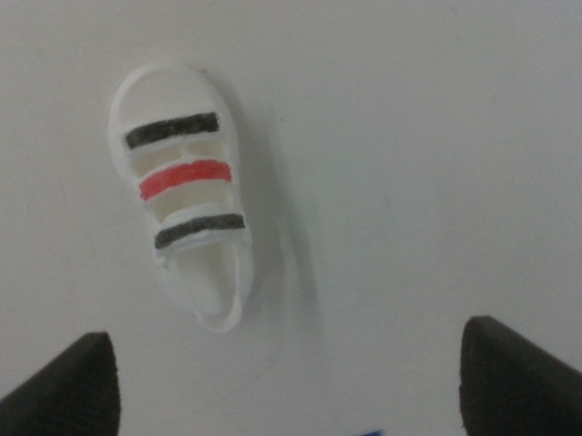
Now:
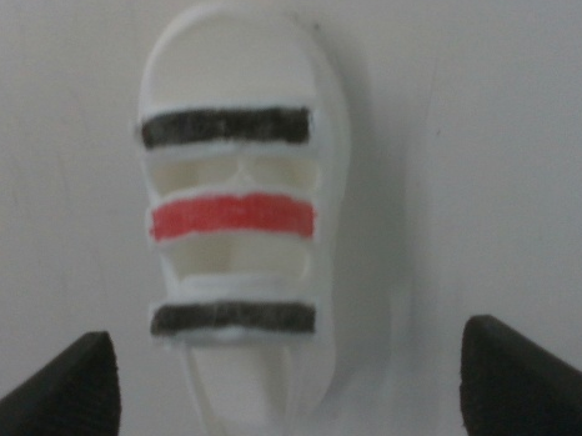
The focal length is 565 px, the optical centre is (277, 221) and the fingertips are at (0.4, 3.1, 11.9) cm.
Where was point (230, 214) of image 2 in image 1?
[187, 173]
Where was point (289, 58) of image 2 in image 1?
[195, 88]
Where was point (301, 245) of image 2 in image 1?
[226, 186]
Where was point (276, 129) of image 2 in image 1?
[201, 125]
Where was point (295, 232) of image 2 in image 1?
[222, 179]
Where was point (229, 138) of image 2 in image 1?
[177, 134]
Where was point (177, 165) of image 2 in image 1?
[147, 157]
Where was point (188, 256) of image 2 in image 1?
[167, 203]
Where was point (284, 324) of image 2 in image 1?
[228, 225]
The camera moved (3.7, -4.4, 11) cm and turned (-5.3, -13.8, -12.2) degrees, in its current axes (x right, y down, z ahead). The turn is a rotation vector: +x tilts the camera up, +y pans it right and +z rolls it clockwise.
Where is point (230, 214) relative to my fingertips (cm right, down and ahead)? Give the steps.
Match in image 1: (187, 173)
Lens distortion: small
Without the rotation = (187, 173) rotated by (5.3, 13.8, 12.2) degrees = (341, 117)
Parallax in x = 341 - 230 = 111 px
Pixels from centre = 341 - 277 = 64 px
Depth = (focal length · move right - pixels from centre · move ahead) / parallax = (565 · 3.7 - 64 · 11) / 111 = (2090.5 - 704) / 111 = 1386.5 / 111 = 12.5 cm
Right of the camera = (x - centre x) · depth / focal length = (230 - 277) · 12.5 / 565 = -1.0 cm
Down from the camera = (y - centre y) · depth / focal length = (214 - 221) · 12.5 / 565 = -0.2 cm
From the fingertips = (right, down, depth) - fingertips = (-1.0, -0.2, 12.5) - (0.4, 3.1, 11.9) = (-1.4, -3.3, 0.6) cm
Between the fingers? no
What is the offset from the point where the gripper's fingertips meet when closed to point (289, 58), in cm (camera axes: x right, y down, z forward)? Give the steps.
Match in image 1: (195, 88)
Lens distortion: small
Without the rotation = (195, 88) rotated by (5.3, 13.8, 12.2) degrees = (367, 31)
Parallax in x = 367 - 289 = 78 px
Pixels from centre = 367 - 277 = 90 px
Depth = (focal length · move right - pixels from centre · move ahead) / parallax = (565 · 3.7 - 90 · 11) / 78 = (2090.5 - 990) / 78 = 1100.5 / 78 = 14.1 cm
Right of the camera = (x - centre x) · depth / focal length = (289 - 277) · 14.1 / 565 = 0.3 cm
Down from the camera = (y - centre y) · depth / focal length = (58 - 221) · 14.1 / 565 = -4.1 cm
From the fingertips = (right, down, depth) - fingertips = (0.3, -4.1, 14.1) - (0.4, 3.1, 11.9) = (-0.1, -7.2, 2.2) cm
Between the fingers? no
